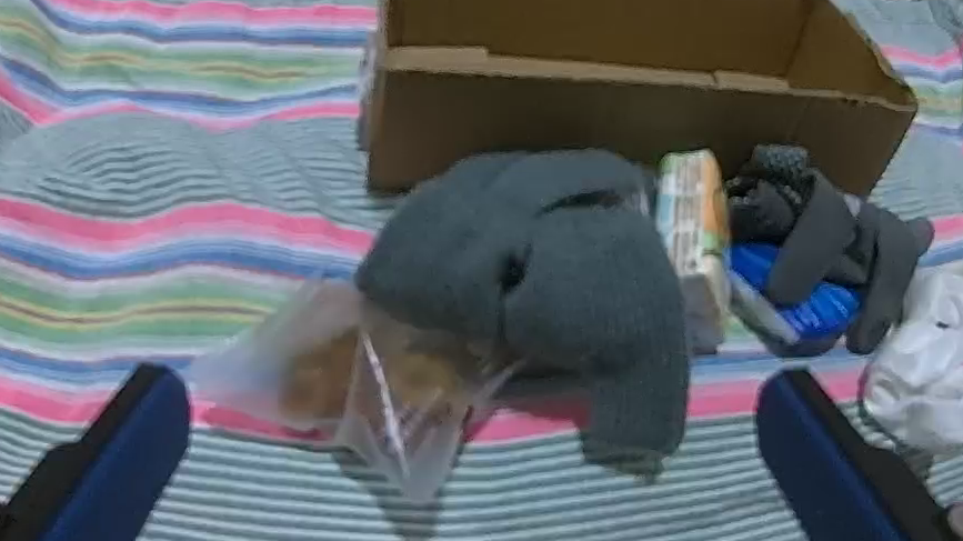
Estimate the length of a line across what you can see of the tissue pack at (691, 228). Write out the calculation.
Real size ≈ 8.0 cm
Edge pixels: (685, 151), (701, 353)
Apparent size = sqrt((701 - 685)^2 + (353 - 151)^2) = 203 px
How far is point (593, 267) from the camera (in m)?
0.203
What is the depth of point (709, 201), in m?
0.246
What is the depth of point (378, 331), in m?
0.211
